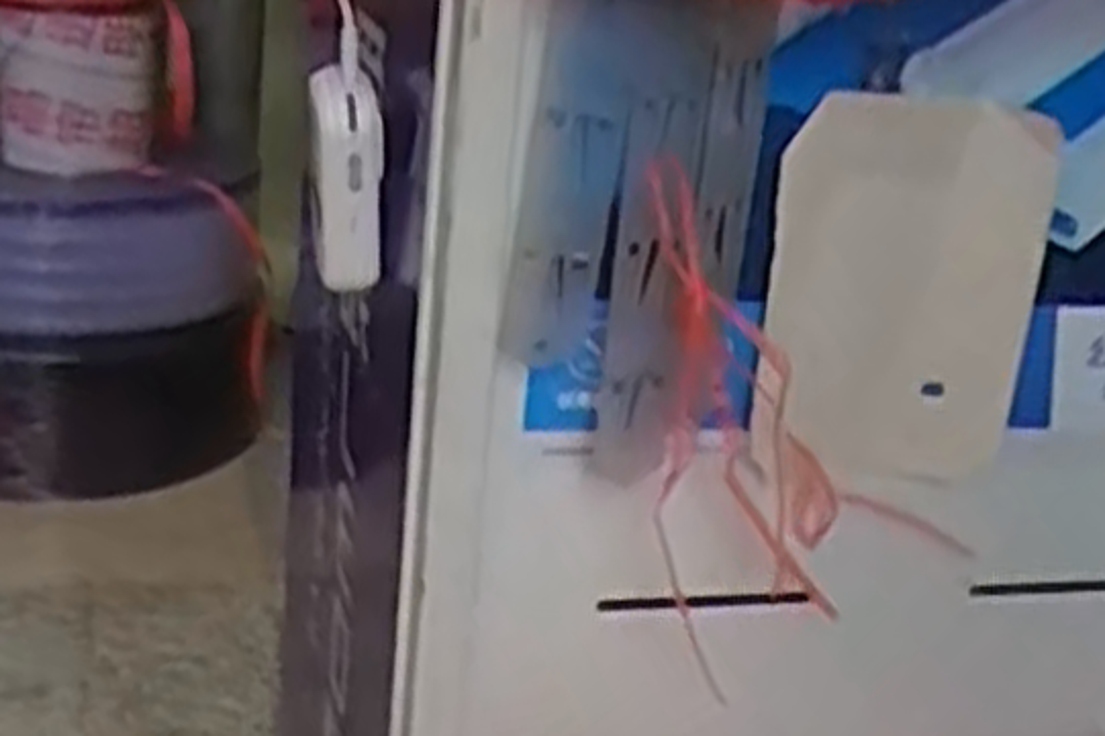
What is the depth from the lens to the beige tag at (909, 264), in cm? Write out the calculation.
Edges: (909, 96), (909, 479)
True size across the view ≈ 13.7 cm
Apparent size = 479 - 96 = 383 px
Focal length ≈ 1590 px
Distance from the camera = focal length · true size / apparent size = 1590 · 13.7 / 383 = 56.9 cm
